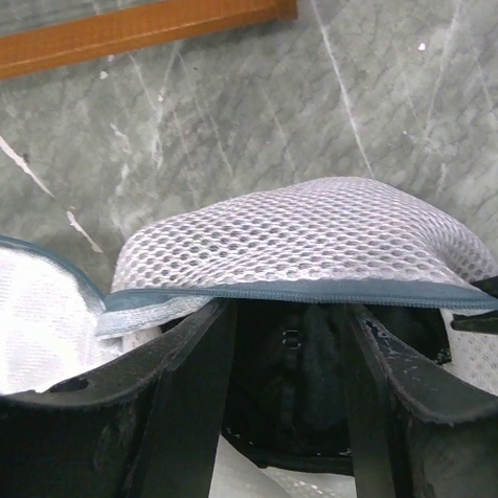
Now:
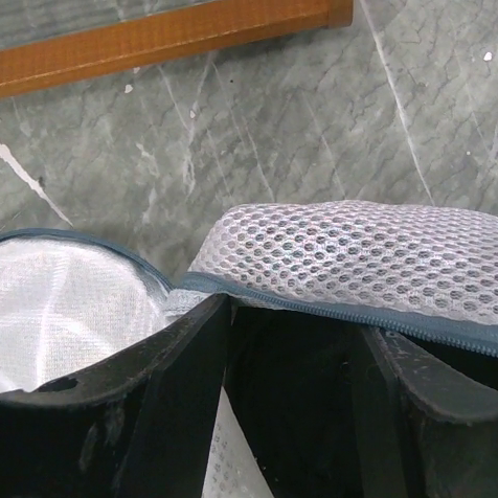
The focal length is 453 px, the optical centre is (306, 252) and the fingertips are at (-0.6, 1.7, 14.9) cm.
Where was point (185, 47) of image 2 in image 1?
[151, 37]
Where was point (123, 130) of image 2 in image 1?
[99, 112]
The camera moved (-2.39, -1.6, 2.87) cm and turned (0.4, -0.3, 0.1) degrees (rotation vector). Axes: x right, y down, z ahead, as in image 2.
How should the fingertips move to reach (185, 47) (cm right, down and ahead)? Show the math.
Match in image 1: (151, 37)
Lens distortion: small
Without the rotation = (151, 37) rotated by (-0.4, 0.3, -0.1) degrees = (154, 42)
Shift in x = 154 - 185 = -31 px
Pixels from centre = 154 - 306 = -152 px
Depth = (focal length · move right - pixels from centre · move ahead) / shift = (453 · (-2.39) - (-152) · 2.87) / (-31) = (-1082.67 - (-436.24)) / (-31) = -646.43 / (-31) = 20.9 cm
Right of the camera = (x - centre x) · depth / focal length = (185 - 306) · 20.9 / 453 = -5.6 cm
Down from the camera = (y - centre y) · depth / focal length = (47 - 252) · 20.9 / 453 = -9.5 cm
From the fingertips = (right, down, depth) - fingertips = (-5.6, -9.5, 20.9) - (-0.6, 1.7, 14.9) = (-5.0, -11.2, 6.0) cm
Between the fingers? no
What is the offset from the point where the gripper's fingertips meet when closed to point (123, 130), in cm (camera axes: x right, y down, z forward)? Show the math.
Match in image 1: (99, 112)
Lens distortion: small
Without the rotation = (99, 112) rotated by (-0.4, 0.3, -0.1) degrees = (102, 116)
Shift in x = 102 - 123 = -21 px
Pixels from centre = 102 - 306 = -204 px
Depth = (focal length · move right - pixels from centre · move ahead) / shift = (453 · (-2.39) - (-204) · 2.87) / (-21) = (-1082.67 - (-585.48)) / (-21) = -497.19 / (-21) = 23.7 cm
Right of the camera = (x - centre x) · depth / focal length = (123 - 306) · 23.7 / 453 = -9.6 cm
Down from the camera = (y - centre y) · depth / focal length = (130 - 252) · 23.7 / 453 = -6.4 cm
From the fingertips = (right, down, depth) - fingertips = (-9.6, -6.4, 23.7) - (-0.6, 1.7, 14.9) = (-9.0, -8.1, 8.8) cm
Between the fingers? no
